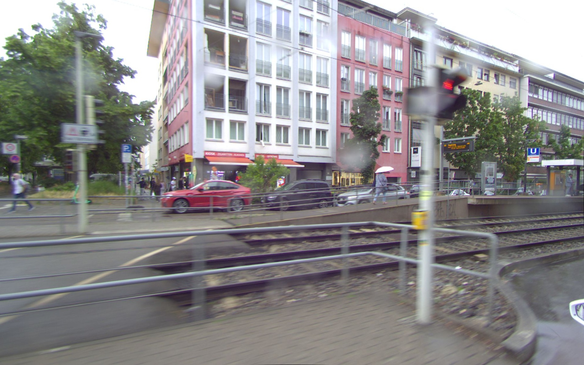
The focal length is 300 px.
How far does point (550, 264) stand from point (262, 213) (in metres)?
9.07

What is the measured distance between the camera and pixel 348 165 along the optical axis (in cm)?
2510

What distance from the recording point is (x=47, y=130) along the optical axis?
1917 cm

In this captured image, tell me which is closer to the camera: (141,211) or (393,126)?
(141,211)

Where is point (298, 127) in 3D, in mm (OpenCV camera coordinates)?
(395, -4600, 25236)

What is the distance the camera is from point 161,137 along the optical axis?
38.7m

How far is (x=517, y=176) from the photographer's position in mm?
42036

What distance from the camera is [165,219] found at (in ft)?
34.6

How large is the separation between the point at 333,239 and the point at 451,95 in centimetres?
616

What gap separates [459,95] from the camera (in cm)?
318

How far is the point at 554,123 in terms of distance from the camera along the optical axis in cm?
4777

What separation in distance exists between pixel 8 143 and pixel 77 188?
165 inches

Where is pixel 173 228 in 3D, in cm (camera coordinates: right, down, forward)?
(-361, 127, 894)

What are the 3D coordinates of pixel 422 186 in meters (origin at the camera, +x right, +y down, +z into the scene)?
(1.38, 0.02, 3.24)

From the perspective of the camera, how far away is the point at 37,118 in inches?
729

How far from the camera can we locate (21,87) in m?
17.0

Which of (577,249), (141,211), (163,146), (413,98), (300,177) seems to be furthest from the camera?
(163,146)

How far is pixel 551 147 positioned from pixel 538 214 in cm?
3228

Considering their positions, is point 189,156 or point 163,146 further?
point 163,146

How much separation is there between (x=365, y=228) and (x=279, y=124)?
14.7 m

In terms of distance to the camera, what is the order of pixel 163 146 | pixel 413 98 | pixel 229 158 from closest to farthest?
1. pixel 413 98
2. pixel 229 158
3. pixel 163 146

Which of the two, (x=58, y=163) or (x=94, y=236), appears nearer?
(x=94, y=236)

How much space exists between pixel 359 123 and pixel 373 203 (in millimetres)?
11482
